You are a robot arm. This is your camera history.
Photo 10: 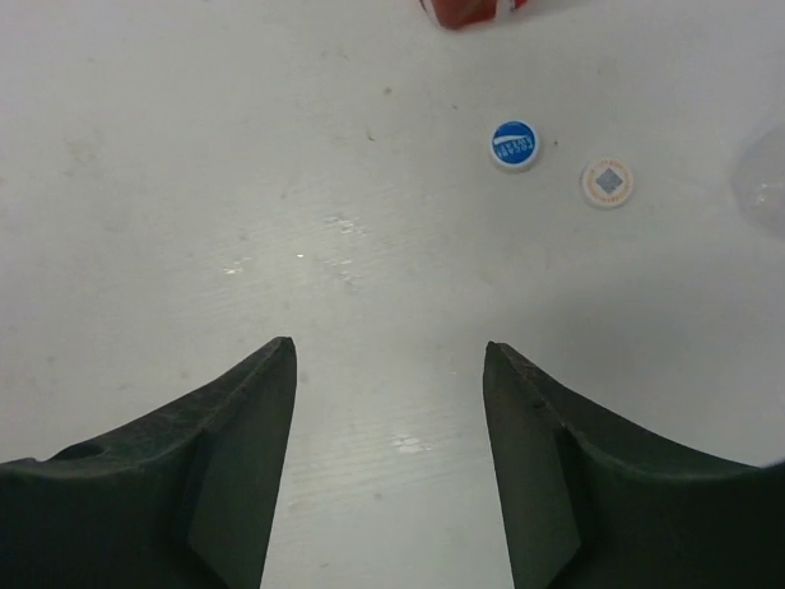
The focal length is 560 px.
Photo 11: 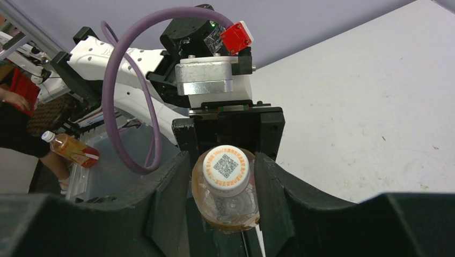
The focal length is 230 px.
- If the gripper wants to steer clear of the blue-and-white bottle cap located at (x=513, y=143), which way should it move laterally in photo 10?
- Left.
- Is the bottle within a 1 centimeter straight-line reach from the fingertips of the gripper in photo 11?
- No.
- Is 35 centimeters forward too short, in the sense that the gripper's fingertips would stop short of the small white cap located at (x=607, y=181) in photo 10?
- No.
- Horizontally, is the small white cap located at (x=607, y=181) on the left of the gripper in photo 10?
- No.
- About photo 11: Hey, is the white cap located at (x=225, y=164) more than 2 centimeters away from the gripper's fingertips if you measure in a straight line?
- No.
